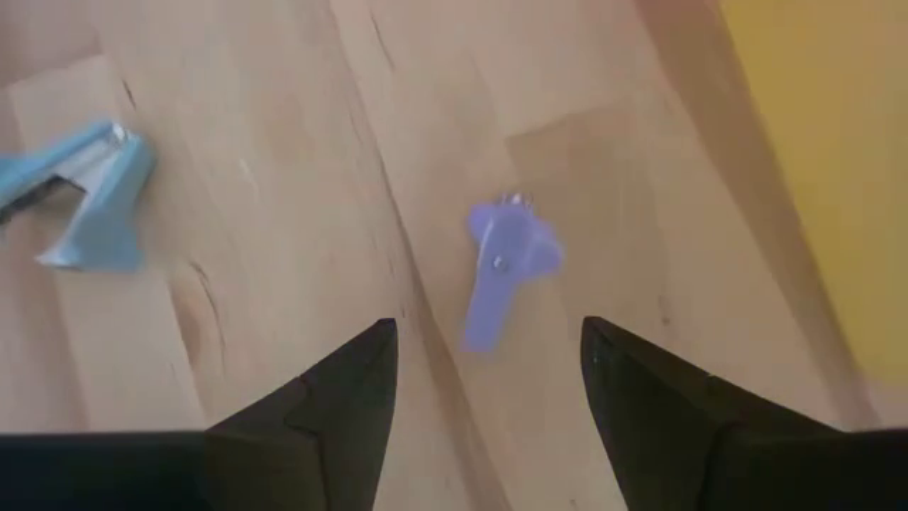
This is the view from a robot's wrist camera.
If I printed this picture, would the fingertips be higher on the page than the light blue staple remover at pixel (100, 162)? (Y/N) N.
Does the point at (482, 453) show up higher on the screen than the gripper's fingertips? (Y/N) N.
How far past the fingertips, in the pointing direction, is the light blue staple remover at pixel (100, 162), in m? 0.068
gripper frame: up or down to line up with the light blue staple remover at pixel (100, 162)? up
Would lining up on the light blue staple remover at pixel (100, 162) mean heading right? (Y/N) N.
